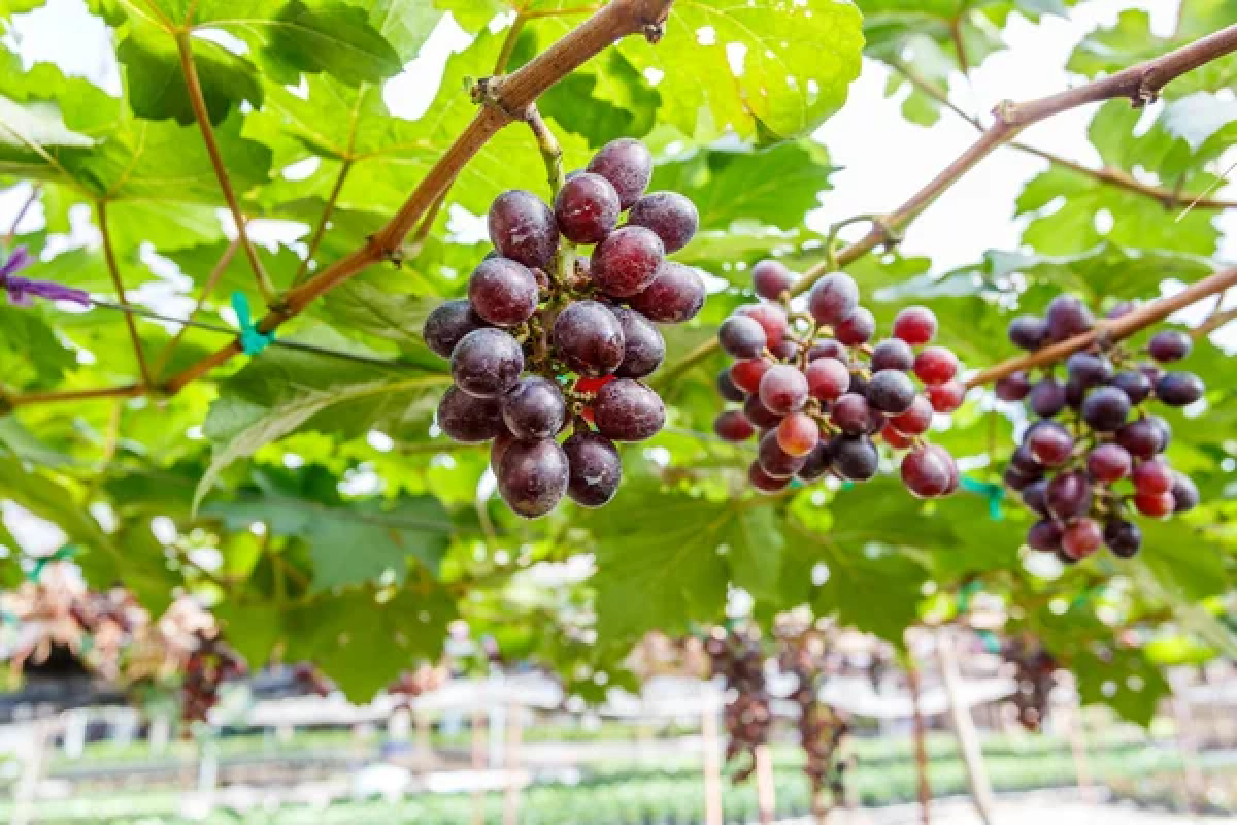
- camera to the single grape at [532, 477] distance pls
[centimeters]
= 36.8
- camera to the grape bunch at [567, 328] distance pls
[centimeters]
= 36.9
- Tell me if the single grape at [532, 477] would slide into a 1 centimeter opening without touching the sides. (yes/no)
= No.
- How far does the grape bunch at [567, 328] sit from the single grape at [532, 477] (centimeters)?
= 4.3
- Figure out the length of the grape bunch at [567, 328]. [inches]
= 4.5
